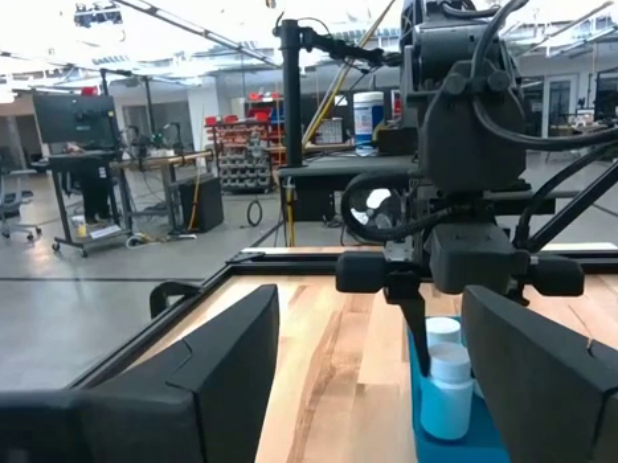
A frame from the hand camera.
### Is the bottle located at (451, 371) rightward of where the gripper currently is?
yes

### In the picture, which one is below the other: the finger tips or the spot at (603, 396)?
the spot at (603, 396)

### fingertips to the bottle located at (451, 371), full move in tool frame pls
7.8 centimetres right, 15.3 centimetres down, 16.7 centimetres forward

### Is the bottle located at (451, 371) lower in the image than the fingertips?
yes

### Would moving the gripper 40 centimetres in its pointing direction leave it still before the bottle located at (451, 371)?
no

